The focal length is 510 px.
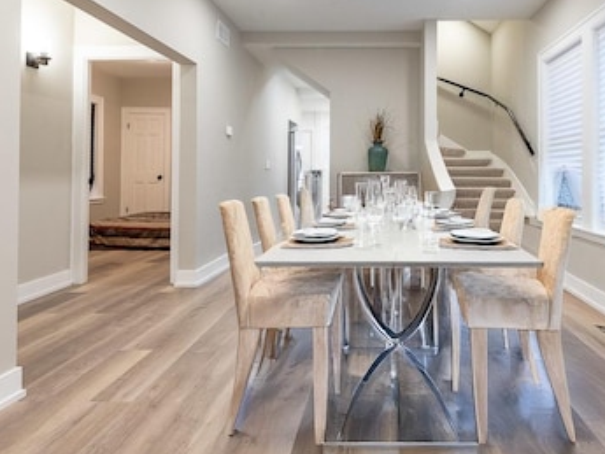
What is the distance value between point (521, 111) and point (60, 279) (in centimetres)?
512

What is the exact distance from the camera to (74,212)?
17.3ft

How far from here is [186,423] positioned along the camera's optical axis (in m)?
2.29

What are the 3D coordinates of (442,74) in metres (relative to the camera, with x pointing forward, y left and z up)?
(7.72, -2.23, 2.41)

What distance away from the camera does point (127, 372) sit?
115 inches

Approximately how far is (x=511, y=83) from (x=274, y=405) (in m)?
5.50

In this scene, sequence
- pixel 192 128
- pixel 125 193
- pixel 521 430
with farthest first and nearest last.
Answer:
pixel 125 193 > pixel 192 128 > pixel 521 430

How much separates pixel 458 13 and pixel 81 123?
3908 millimetres

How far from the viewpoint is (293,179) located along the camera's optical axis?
10.2m

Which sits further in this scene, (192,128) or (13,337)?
(192,128)

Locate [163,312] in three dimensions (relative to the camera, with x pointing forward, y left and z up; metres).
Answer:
(4.16, 0.98, -0.63)

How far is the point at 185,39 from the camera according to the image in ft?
15.3

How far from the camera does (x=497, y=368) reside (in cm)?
262

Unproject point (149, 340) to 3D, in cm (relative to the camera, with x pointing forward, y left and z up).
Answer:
(347, 90, -70)

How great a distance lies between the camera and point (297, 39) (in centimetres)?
622

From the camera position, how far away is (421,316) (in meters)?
2.30

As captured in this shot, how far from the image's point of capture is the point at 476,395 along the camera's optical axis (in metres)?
1.88

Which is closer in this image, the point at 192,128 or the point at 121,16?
the point at 121,16

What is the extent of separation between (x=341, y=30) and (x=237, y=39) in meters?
1.22

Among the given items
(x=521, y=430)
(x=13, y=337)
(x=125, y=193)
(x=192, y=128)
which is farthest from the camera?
(x=125, y=193)

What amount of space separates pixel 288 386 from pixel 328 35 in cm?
470

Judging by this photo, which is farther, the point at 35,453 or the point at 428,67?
the point at 428,67

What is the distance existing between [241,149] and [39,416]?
4392 mm
